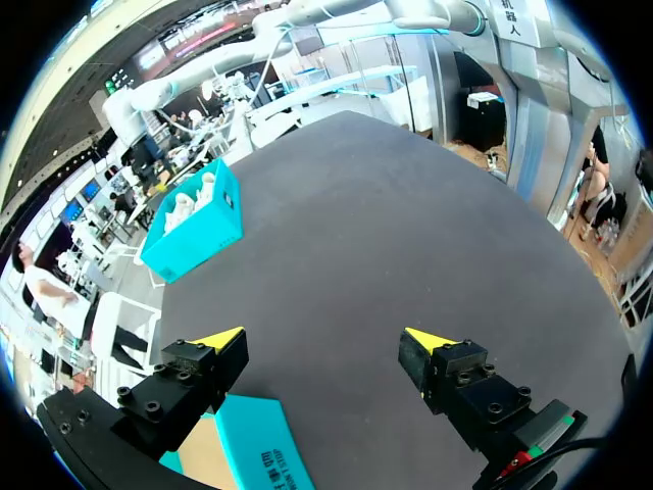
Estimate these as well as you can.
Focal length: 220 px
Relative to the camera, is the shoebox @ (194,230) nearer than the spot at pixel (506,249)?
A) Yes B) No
B
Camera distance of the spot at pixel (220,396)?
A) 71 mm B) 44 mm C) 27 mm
A
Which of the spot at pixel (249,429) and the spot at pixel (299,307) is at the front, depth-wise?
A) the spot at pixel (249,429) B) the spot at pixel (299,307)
A
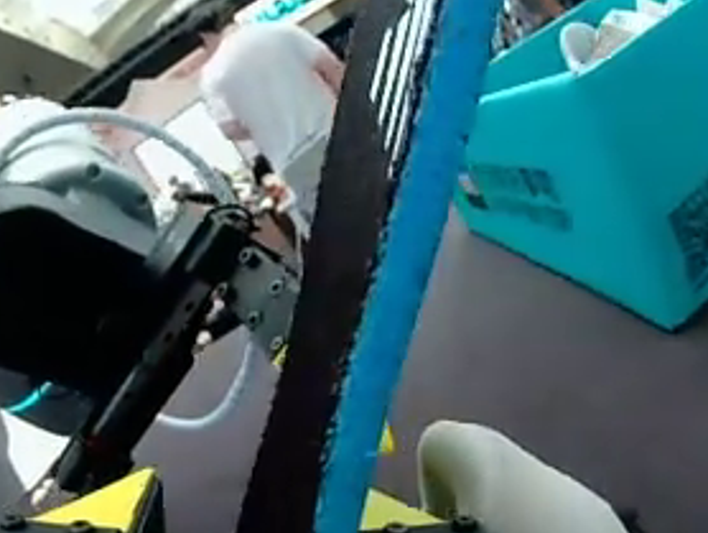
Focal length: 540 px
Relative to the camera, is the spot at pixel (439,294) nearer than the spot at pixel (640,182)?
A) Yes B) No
B
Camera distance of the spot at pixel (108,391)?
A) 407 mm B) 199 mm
B
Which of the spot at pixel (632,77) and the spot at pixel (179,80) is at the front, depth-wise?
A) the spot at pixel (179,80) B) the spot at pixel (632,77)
B
